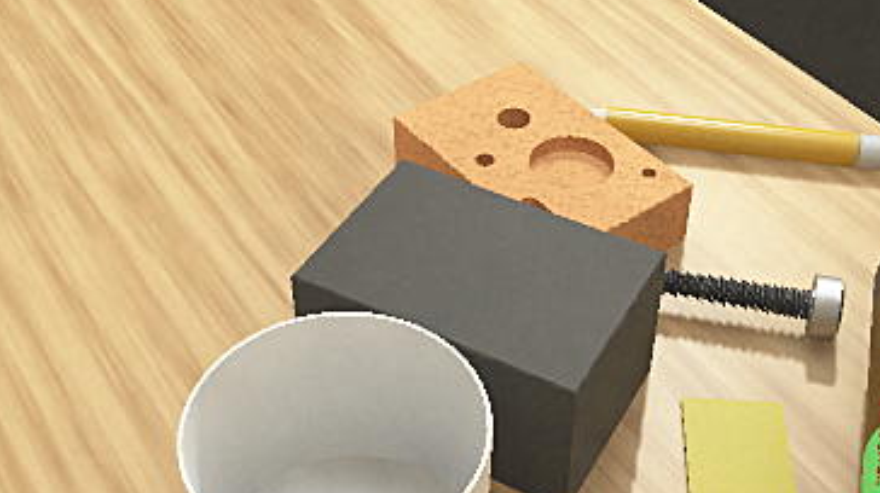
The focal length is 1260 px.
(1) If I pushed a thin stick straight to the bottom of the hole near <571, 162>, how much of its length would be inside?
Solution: approximately 0.3 inches
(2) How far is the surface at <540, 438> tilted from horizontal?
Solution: approximately 90 deg
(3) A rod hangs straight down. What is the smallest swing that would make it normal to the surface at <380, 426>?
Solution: approximately 87 deg
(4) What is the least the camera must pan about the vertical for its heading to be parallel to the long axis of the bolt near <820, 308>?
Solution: approximately 75 deg
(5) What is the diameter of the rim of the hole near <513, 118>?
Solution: approximately 0.5 inches
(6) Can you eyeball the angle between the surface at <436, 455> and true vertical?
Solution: approximately 3 deg
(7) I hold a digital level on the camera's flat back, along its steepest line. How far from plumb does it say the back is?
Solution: approximately 43 deg
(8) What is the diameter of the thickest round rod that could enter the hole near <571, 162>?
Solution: approximately 1.3 inches
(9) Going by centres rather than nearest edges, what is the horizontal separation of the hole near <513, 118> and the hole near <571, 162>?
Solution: approximately 1.4 inches
